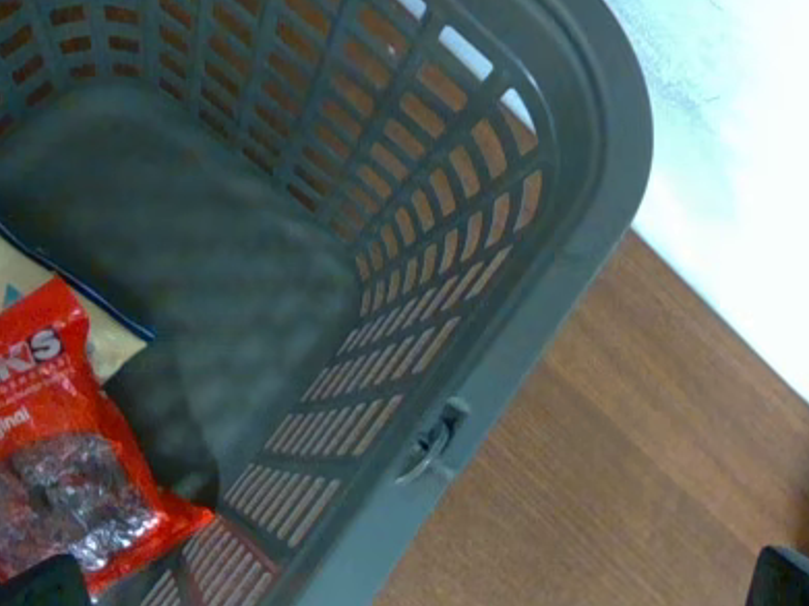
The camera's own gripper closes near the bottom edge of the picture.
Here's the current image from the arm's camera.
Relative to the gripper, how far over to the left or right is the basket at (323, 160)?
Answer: 5.8 cm left
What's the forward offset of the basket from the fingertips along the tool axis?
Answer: 32.4 cm
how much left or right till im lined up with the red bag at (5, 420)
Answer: 20.9 cm left
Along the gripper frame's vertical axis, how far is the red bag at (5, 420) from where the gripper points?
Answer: 10.5 cm down
